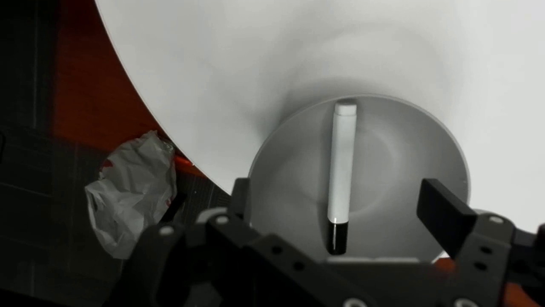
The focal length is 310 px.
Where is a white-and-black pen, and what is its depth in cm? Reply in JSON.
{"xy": [341, 170], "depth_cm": 25.8}
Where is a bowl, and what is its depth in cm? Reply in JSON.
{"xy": [387, 179], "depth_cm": 29.7}
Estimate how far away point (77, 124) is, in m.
1.091
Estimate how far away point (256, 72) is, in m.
0.275
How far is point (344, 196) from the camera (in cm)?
26.6
